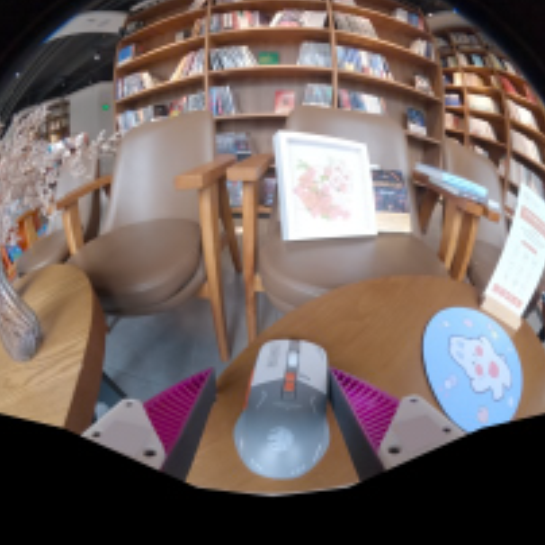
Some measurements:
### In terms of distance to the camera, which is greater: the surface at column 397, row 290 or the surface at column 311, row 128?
The surface at column 311, row 128 lies farther out.

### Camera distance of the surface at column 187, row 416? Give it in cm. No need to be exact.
That's 9 cm.

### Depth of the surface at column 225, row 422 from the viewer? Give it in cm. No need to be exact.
16 cm from the camera.

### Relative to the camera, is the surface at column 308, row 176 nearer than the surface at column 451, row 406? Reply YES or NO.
NO

